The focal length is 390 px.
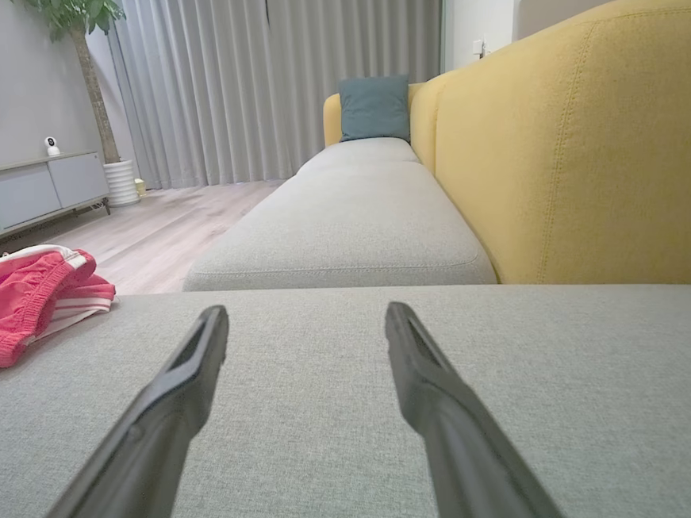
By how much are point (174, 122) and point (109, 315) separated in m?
3.84

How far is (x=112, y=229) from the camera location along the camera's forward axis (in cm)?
248.3

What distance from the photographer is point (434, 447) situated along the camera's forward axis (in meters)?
0.07

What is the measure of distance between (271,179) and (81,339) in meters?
3.61

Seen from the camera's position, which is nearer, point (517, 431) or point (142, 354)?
point (517, 431)

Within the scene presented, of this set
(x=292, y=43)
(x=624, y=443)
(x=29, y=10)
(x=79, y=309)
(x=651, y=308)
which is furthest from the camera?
(x=292, y=43)

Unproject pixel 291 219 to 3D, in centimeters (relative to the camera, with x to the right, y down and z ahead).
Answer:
(-11.5, -8.4, 82.8)

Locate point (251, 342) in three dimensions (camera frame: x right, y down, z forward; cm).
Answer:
(-8.6, 7.7, 35.1)

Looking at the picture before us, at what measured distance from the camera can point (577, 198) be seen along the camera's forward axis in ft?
1.76

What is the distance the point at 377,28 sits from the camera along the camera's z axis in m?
3.43

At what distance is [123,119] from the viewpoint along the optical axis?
144.58 inches

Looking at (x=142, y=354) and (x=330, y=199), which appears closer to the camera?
(x=142, y=354)

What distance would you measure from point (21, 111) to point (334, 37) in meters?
2.51

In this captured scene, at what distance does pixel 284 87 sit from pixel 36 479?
3807mm

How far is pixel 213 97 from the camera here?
3.65 meters

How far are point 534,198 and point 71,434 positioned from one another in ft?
1.96

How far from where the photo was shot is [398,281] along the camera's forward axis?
638 millimetres

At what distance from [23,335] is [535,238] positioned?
645 mm

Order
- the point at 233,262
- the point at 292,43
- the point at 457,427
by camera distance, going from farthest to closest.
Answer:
the point at 292,43
the point at 233,262
the point at 457,427

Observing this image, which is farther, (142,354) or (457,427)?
(142,354)

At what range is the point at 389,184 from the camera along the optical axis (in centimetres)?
110.5

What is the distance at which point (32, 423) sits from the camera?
0.873ft

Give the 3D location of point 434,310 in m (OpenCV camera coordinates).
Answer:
(0.087, 0.051, 0.395)
